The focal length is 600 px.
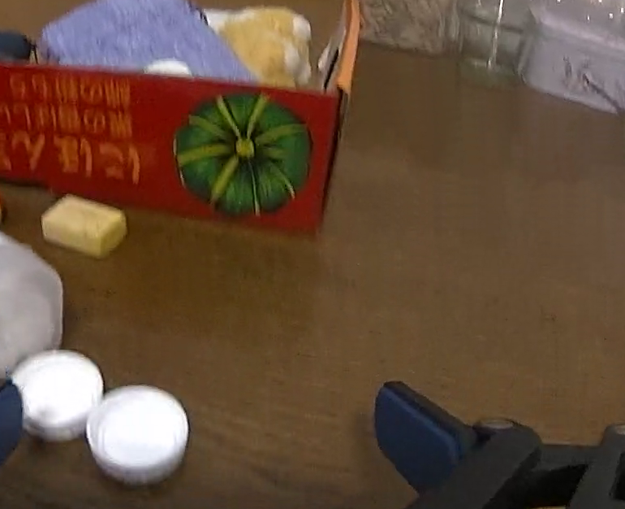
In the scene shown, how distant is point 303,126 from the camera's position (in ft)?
0.795

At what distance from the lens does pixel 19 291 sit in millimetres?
166

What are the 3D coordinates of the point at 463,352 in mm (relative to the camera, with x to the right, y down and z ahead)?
(60, 38, 229)

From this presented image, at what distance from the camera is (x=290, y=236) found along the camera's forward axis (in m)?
0.276

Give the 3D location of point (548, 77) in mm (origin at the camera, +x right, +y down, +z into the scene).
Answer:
(224, -159, 514)

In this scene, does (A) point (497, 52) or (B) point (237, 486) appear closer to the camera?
(B) point (237, 486)

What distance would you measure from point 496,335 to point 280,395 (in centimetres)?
9.7

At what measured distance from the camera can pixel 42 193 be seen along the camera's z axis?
0.904 feet

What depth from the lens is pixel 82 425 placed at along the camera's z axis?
16.9cm

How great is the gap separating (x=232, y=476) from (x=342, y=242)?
133 millimetres

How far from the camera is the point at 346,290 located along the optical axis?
249mm

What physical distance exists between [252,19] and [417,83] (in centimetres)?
16.8

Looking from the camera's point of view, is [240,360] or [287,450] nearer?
[287,450]

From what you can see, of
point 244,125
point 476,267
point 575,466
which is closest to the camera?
point 575,466

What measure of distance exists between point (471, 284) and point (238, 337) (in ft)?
0.363

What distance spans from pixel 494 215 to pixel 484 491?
0.854 ft

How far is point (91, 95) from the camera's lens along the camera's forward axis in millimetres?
240

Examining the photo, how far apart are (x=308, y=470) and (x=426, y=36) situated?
0.471 m

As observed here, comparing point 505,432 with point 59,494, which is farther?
point 59,494

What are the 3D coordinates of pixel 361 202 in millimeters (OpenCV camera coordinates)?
(25, -26, 308)

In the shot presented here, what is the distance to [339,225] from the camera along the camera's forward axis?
28.8cm

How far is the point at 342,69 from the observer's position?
25.7 centimetres

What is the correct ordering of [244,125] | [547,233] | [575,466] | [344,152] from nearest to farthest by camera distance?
[575,466] → [244,125] → [547,233] → [344,152]
